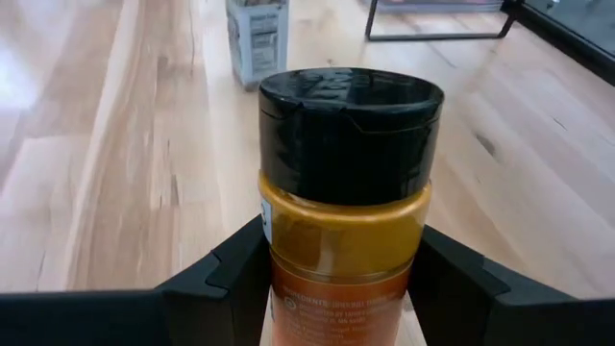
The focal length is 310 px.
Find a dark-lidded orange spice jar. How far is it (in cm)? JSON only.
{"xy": [349, 118], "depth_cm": 5.8}
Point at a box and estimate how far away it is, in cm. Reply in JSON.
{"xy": [257, 17], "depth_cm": 23.7}
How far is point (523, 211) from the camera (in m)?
0.225
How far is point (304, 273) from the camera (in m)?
0.073
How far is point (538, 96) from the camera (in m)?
0.328
